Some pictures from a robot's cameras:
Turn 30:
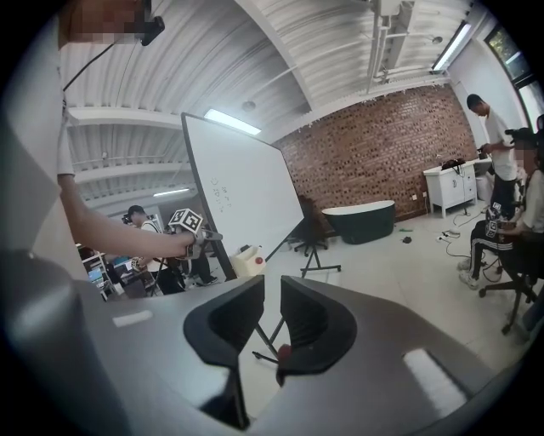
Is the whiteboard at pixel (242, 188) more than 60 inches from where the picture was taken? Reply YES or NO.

NO

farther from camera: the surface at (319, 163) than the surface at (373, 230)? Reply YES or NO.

YES

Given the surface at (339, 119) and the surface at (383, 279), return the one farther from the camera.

surface at (339, 119)

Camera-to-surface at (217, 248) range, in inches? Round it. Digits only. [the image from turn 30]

19

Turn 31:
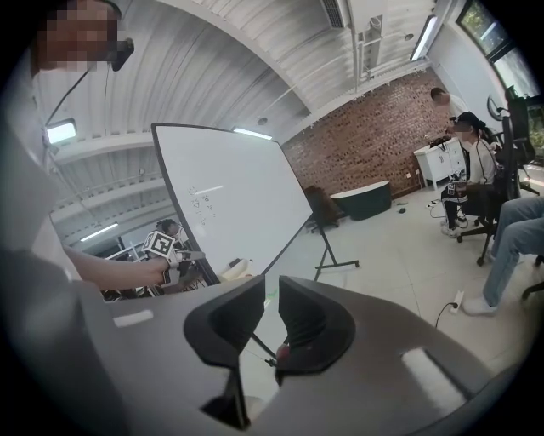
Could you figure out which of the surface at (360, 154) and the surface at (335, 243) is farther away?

surface at (360, 154)

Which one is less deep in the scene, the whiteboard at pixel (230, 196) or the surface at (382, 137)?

whiteboard at pixel (230, 196)

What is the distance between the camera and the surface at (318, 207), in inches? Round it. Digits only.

118

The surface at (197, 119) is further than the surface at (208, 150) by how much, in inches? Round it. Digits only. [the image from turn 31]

41

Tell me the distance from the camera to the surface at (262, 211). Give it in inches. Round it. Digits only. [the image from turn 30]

32

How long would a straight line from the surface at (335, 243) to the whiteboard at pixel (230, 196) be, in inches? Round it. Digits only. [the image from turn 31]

79

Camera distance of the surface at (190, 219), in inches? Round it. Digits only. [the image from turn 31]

17

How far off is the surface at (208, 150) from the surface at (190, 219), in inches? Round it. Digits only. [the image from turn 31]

14

